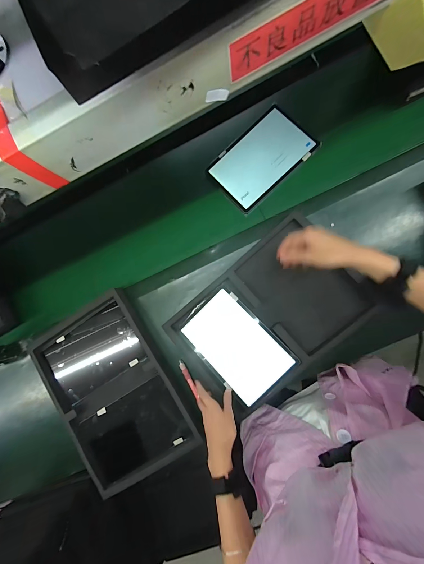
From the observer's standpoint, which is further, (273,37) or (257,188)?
(257,188)

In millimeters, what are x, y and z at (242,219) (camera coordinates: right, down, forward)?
(78, -160, 615)

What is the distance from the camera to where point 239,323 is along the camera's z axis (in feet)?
3.170

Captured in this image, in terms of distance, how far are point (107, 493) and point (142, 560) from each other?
0.390m

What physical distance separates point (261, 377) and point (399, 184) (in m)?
0.734

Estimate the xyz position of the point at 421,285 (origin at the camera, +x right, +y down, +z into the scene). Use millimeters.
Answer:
(286, 5, 327)

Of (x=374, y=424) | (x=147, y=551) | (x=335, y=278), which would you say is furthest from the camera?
(x=147, y=551)

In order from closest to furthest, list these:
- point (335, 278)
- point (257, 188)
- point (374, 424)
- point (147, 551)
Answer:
point (374, 424), point (335, 278), point (257, 188), point (147, 551)

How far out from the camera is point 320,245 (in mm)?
401

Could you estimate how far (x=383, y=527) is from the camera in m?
0.186

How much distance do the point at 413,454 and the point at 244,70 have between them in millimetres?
370

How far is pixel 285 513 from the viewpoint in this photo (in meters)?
0.256

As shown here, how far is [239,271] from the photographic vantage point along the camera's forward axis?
22.76 inches

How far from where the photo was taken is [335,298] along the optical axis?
0.542m

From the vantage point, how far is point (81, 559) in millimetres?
579

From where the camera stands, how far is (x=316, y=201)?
0.590m

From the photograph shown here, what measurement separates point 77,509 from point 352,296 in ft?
2.822

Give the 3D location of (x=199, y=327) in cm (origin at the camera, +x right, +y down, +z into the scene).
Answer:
(-5.0, 18.4, 97.4)

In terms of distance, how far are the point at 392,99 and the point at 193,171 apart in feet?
1.823

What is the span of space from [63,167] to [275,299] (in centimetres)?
47.6

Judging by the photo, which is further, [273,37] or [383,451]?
[383,451]

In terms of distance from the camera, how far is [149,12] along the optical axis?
0.385 feet

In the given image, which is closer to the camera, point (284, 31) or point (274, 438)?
point (284, 31)
